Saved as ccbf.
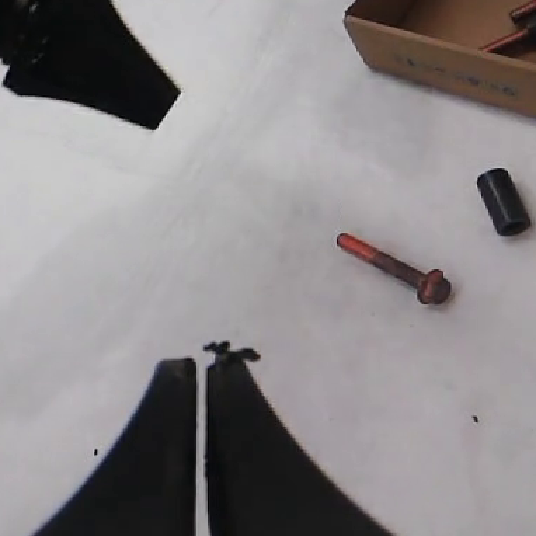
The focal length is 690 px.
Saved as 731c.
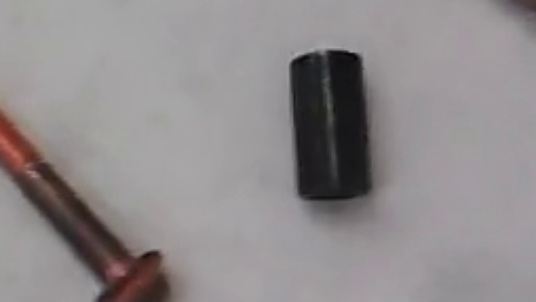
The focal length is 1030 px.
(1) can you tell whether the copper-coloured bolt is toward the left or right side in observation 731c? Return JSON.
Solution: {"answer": "left"}
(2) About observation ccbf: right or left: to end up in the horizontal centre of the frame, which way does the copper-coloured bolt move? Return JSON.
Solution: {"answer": "left"}
